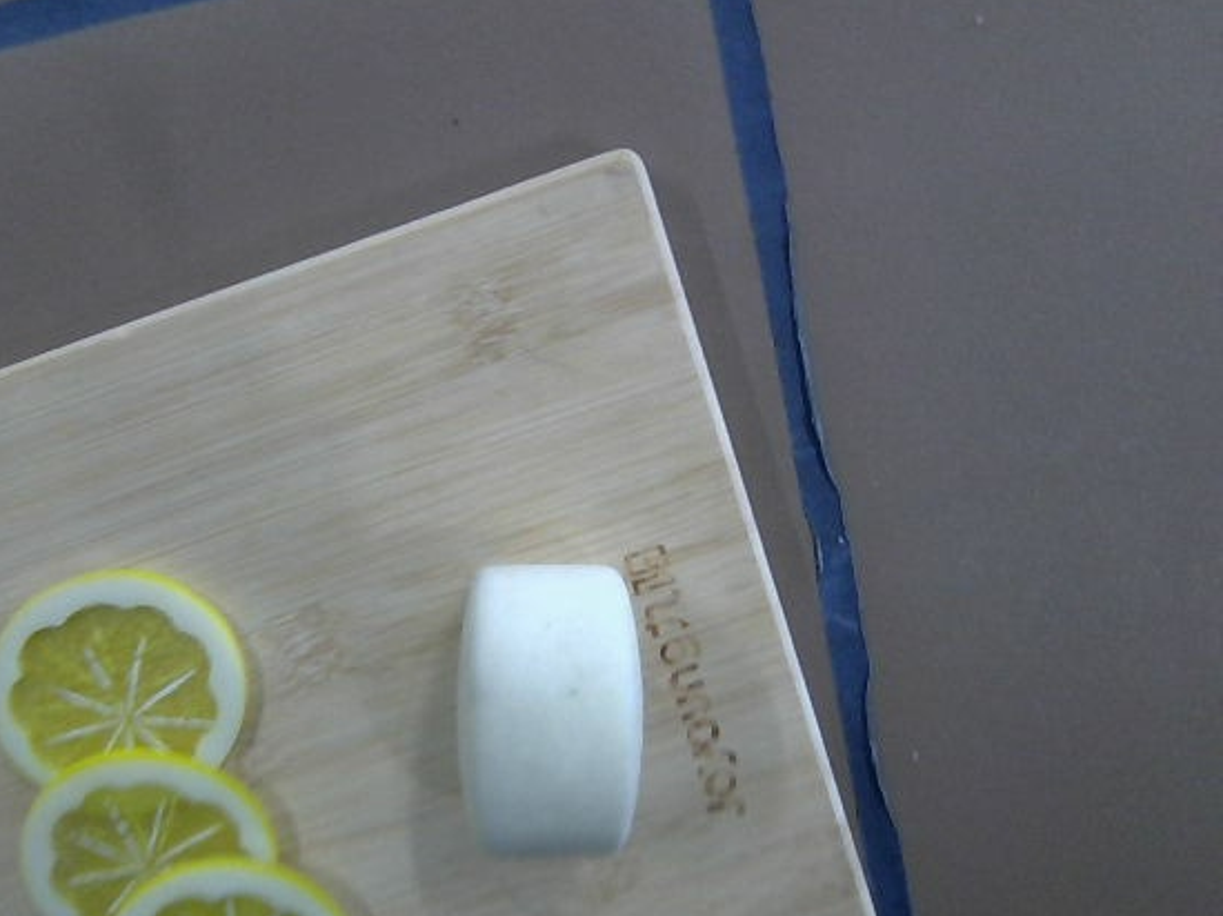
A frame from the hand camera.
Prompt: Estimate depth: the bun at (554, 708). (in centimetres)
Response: 20.5 centimetres.

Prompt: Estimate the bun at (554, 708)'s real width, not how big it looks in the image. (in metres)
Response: 0.037 metres.

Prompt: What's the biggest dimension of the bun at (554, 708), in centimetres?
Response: 6.0 centimetres.

